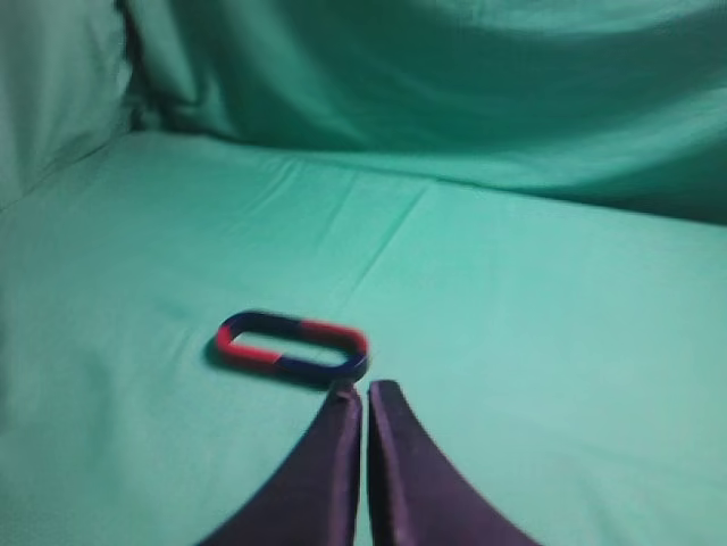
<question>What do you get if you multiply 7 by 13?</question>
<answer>91</answer>
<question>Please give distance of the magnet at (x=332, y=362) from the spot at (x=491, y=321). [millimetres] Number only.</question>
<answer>171</answer>
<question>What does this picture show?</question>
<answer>It shows a two-coloured rounded loop resting on green fabric, with the tips of a dark gripper in front of it.</answer>
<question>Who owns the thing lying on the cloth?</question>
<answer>The photo can't tell me that.</answer>
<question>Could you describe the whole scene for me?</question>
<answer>A green cloth covers a flat surface and also hangs behind it as a backdrop, with some folds and creases. A red and dark blue oblong ring lies on the cloth, left of the middle. Two dark, pointed gripper fingers reach in from the bottom edge.</answer>
